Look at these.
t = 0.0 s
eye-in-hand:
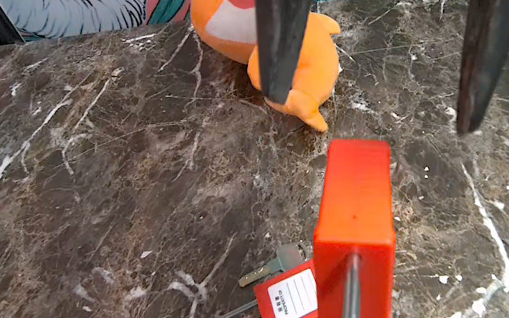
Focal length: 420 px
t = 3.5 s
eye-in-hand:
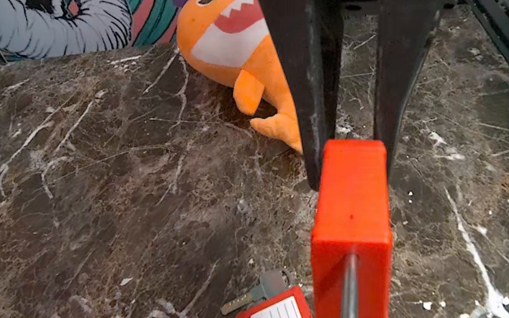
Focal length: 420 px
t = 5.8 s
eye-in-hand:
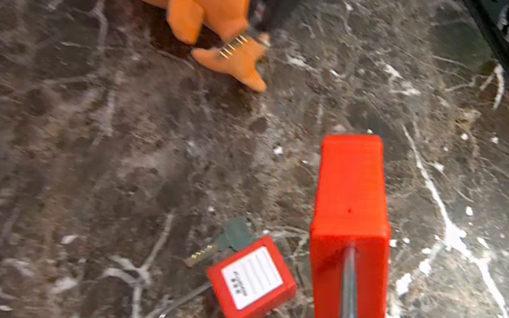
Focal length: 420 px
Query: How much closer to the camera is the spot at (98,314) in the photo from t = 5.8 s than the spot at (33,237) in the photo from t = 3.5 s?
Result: 11.3 centimeters
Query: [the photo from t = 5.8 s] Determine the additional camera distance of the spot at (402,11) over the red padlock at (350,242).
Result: about 32.0 centimeters
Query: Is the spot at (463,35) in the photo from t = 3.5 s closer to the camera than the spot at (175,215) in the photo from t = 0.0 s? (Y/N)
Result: N
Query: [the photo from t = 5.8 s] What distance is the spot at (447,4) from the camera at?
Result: about 42.0 centimeters
